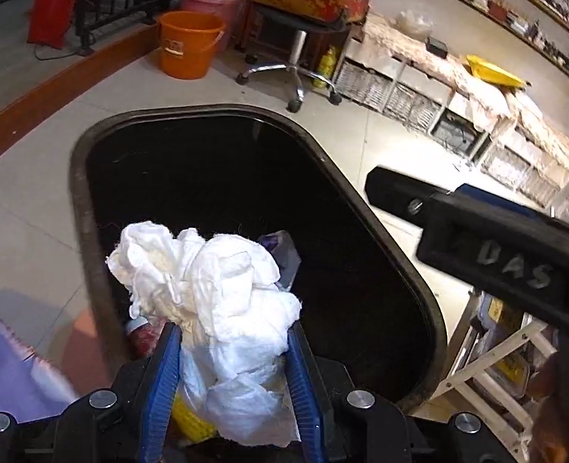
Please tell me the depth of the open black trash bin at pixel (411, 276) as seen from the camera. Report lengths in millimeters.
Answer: 248
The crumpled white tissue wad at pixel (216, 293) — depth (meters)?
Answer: 0.111
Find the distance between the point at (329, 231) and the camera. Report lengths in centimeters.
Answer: 31.3
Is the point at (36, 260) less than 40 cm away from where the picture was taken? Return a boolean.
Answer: False
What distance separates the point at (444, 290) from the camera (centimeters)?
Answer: 110.7
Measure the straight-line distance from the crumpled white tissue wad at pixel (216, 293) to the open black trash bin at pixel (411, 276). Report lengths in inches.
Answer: 7.0
